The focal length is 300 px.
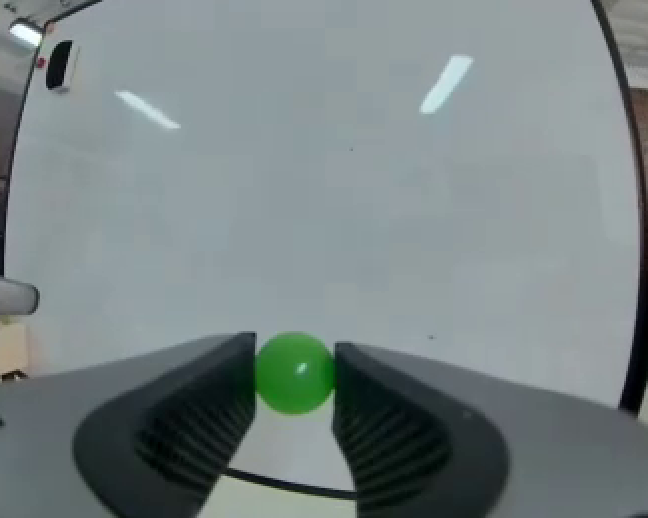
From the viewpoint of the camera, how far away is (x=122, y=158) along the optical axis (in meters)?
0.417

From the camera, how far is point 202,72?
1.256ft

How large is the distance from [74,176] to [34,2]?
106.87 inches

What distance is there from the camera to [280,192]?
1.258 ft

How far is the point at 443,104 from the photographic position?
0.344 m

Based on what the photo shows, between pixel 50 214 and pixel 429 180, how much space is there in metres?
0.675

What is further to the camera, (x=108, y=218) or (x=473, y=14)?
(x=108, y=218)

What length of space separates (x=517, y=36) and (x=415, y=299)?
0.391m

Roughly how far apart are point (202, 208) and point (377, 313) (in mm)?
275

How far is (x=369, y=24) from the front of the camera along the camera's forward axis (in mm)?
343

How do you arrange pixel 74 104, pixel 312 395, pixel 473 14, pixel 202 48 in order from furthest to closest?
1. pixel 74 104
2. pixel 202 48
3. pixel 473 14
4. pixel 312 395

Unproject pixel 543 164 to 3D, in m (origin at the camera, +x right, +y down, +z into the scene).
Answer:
(0.286, -0.107, 0.335)

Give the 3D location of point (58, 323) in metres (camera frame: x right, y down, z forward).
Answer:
(-0.507, 0.156, 0.476)

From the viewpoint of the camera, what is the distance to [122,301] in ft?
1.444

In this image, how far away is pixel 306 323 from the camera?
15.61 inches

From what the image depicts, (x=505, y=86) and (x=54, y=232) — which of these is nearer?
(x=505, y=86)

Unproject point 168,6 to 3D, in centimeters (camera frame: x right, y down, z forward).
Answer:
(-28.3, -45.0, 38.1)

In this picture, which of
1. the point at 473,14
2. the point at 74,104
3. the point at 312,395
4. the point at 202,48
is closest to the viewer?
the point at 312,395

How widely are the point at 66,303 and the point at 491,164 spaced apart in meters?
0.734

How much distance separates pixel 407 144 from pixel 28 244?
752 millimetres

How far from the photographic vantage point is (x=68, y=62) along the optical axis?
40.4 cm

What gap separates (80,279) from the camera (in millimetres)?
453

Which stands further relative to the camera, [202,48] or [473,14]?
[202,48]
